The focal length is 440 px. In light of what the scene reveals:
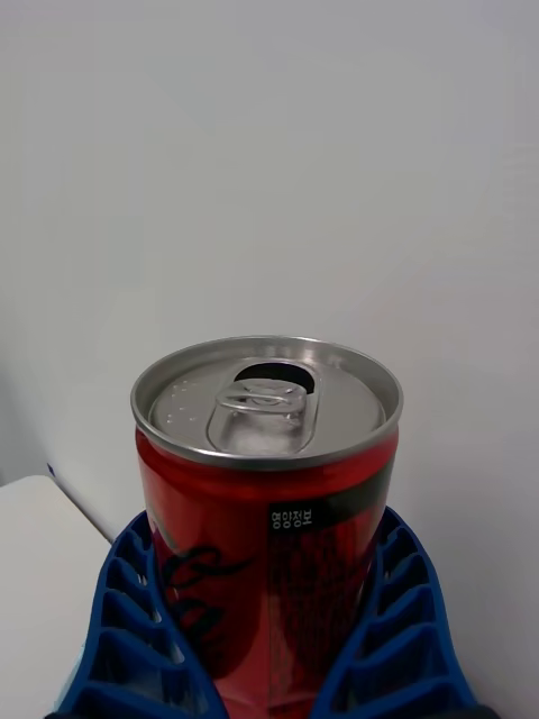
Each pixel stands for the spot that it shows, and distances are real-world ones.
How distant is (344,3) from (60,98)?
10.37 inches

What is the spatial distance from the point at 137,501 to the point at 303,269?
0.38m

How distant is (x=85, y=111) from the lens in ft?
1.03

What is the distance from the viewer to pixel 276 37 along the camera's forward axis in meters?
0.18

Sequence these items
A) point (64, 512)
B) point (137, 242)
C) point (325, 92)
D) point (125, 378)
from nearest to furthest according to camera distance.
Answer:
point (325, 92)
point (137, 242)
point (125, 378)
point (64, 512)

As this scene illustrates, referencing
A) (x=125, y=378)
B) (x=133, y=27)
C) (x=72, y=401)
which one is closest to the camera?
(x=133, y=27)

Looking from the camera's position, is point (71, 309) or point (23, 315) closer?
point (71, 309)

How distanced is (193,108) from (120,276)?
15.7 centimetres

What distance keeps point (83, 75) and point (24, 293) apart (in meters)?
0.33

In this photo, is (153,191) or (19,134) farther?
(19,134)

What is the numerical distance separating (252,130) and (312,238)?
0.197 ft

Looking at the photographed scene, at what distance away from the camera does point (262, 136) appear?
0.677 ft

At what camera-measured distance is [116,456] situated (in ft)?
1.62

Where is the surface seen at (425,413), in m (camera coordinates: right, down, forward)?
(0.071, 0.023, 0.195)

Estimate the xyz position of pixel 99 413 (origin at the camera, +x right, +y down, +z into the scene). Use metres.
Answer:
(-0.184, 0.057, 0.491)

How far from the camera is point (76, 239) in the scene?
15.40 inches

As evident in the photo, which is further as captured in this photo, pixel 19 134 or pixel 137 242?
pixel 19 134

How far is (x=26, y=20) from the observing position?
0.34m

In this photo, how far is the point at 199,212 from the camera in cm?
25.6

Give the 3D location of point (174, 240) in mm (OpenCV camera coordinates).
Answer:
(-58, -78, 282)

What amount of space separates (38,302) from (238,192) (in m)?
0.39

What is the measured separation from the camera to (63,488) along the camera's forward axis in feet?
2.35

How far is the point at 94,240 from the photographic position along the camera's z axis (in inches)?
14.40
